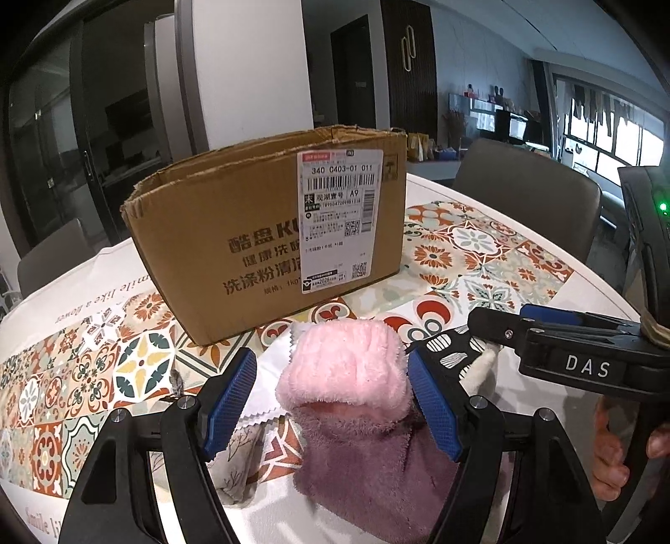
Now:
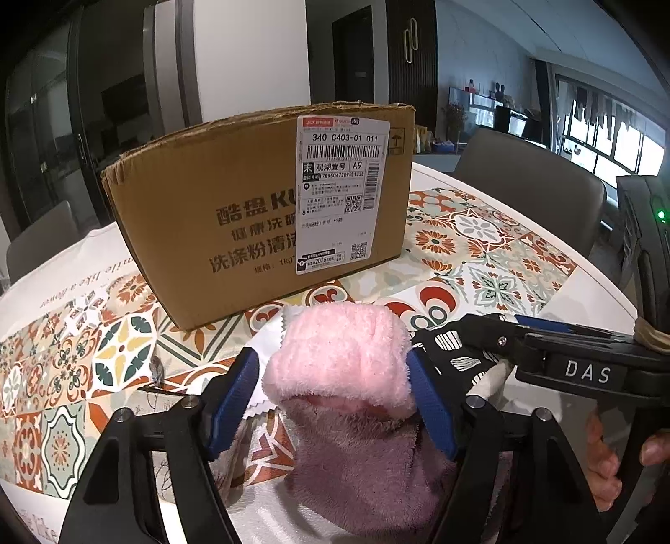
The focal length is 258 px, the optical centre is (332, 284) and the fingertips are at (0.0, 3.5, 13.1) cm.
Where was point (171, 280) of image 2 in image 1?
[188, 302]
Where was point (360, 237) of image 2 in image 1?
[360, 258]
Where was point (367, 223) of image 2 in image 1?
[365, 245]
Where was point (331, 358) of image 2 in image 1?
[331, 369]
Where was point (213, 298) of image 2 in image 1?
[227, 317]
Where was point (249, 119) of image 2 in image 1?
[254, 157]
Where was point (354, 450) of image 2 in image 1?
[354, 449]
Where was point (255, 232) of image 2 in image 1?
[263, 258]
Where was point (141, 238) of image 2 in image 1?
[160, 266]
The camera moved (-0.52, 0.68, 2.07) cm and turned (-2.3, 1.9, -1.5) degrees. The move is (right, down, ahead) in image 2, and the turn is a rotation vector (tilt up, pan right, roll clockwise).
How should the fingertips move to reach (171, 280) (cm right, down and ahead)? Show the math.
Match in image 1: (188, 302)
Lens distortion: too large to triangulate
Depth by eye ~ 15.9 cm
Right of the camera ~ -11.5 cm
Down from the camera ~ -0.3 cm
From the fingertips = (right, down, depth) - fingertips = (-11.5, -0.3, 15.9) - (0.0, 3.5, 13.1) = (-11.5, -3.8, 2.8) cm
Is that point where the fingertips would close? no
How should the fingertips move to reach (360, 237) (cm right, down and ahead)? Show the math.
Match in image 1: (360, 258)
Lens distortion: small
Corrected for the turn = (360, 258) rotated by (2.3, -1.9, 1.5) degrees = (352, 248)
Parallax in y = 248 - 237 = 11 px
Pixels from centre = 248 - 284 = -36 px
Depth = (focal length * move down - pixels from centre * move ahead) / parallax = (258 * 0.68 - (-36) * 2.07) / 11 = (175.44 - (-74.52)) / 11 = 249.96 / 11 = 22.7 cm
Right of the camera ~ 2.6 cm
Down from the camera ~ -4.2 cm
From the fingertips = (right, down, depth) - fingertips = (2.6, -4.2, 22.7) - (0.0, 3.5, 13.1) = (2.6, -7.7, 9.6) cm
Is that point where the fingertips would close? no
